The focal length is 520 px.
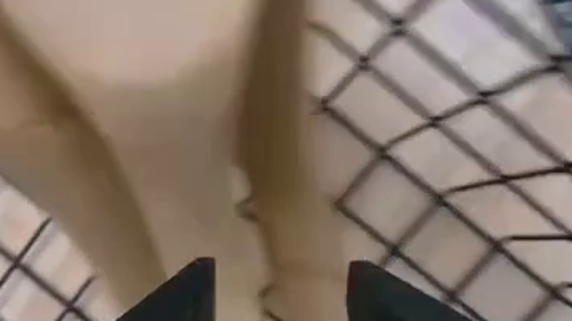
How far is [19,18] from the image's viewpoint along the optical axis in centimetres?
8.7

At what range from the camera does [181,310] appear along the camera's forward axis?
0.078 m

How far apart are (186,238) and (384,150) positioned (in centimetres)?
11.3

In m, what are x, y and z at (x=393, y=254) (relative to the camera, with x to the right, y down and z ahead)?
(0.042, 0.037, 0.205)

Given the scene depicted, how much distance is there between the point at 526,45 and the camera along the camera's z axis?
203mm

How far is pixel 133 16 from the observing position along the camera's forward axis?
90mm

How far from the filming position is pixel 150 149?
10.0 cm

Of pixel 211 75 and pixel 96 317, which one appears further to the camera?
pixel 96 317

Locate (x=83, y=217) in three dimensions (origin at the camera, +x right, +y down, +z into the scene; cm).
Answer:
(-4.2, 1.2, 10.2)

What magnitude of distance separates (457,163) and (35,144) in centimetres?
15.7

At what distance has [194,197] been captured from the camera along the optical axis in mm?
107

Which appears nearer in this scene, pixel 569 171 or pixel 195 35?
pixel 195 35

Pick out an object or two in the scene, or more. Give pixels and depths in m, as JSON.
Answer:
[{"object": "wooden slotted turner", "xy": [96, 7], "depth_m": 0.089}]

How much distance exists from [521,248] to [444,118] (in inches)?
2.31

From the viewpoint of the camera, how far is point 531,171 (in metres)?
0.186

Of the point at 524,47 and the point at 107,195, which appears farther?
the point at 524,47

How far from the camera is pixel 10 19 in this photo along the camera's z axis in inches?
3.43

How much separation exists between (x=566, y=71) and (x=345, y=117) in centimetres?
8.2
